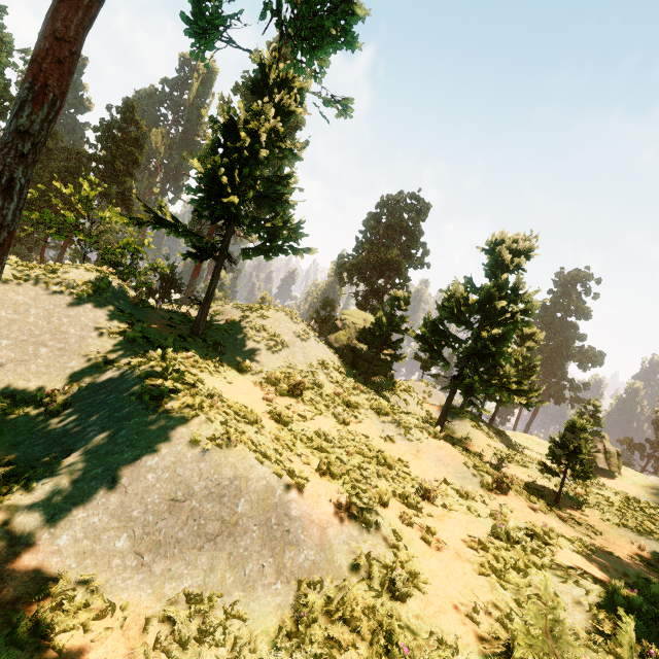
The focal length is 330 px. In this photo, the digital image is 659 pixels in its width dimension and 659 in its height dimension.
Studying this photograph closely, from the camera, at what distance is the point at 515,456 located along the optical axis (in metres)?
17.7

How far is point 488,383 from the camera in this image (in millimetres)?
17016

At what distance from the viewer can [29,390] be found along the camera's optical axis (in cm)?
926

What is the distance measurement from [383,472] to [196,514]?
222 inches

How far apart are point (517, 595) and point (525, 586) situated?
0.37m

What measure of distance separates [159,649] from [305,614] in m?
2.11

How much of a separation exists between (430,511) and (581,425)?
8.97m

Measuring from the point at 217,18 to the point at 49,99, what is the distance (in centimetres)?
380

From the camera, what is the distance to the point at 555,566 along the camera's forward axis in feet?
23.5

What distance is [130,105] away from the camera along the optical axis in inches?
1411

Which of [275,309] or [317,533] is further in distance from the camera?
[275,309]

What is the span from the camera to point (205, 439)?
722cm

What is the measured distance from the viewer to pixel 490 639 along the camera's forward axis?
5324mm

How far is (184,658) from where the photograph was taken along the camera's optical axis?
4656 mm

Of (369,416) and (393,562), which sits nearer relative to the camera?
(393,562)

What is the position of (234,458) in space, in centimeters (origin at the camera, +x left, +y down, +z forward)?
(198, 269, 686)

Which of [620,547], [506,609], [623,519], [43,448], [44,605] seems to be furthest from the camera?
[623,519]

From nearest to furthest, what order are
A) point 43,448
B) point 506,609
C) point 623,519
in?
point 506,609
point 43,448
point 623,519

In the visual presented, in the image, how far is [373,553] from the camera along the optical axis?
6535 mm

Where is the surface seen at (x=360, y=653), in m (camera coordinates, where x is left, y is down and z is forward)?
(-0.46, 4.76, 4.84)

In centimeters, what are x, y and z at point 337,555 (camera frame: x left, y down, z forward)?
(-14, 422, 615)

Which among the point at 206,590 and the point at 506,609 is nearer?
the point at 206,590

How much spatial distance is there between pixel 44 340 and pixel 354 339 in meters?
16.8
